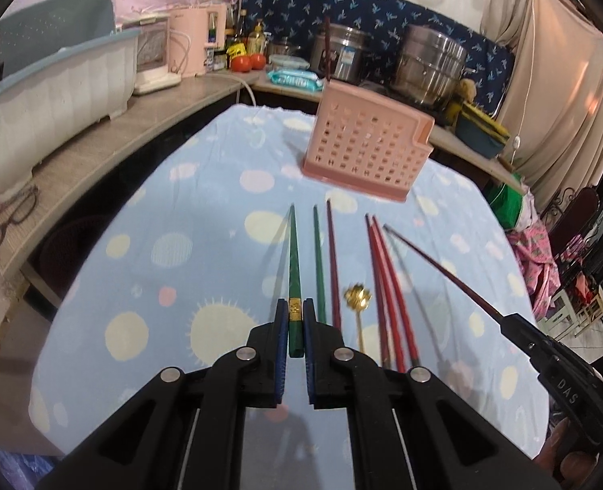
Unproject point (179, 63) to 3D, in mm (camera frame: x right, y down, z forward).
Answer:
(-354, -528, 512)

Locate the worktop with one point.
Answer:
(141, 221)

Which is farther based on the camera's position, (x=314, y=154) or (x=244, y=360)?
(x=314, y=154)

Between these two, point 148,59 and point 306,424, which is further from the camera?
point 148,59

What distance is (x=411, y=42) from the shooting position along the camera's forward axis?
616mm

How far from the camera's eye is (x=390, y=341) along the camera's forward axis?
225 mm

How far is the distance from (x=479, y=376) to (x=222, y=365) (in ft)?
0.99

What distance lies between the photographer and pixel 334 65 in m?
0.79

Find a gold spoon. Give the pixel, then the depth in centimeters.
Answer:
[358, 302], 24.1 centimeters

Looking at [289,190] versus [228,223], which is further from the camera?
[289,190]

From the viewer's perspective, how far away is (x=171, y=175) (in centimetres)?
31.0

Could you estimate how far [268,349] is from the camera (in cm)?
7.7

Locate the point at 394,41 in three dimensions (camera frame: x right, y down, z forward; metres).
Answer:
(0.466, -0.987, 0.839)

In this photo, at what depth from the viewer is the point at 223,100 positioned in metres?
0.52

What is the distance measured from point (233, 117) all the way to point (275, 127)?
0.324 ft

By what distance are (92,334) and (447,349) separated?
370 millimetres

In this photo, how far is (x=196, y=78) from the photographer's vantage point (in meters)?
0.55

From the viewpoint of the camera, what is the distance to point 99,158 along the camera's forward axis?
0.816ft

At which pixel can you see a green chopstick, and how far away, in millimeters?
(318, 261), 271 millimeters

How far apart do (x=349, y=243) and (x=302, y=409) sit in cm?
19.4

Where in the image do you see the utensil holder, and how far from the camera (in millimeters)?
(369, 146), 324 millimeters
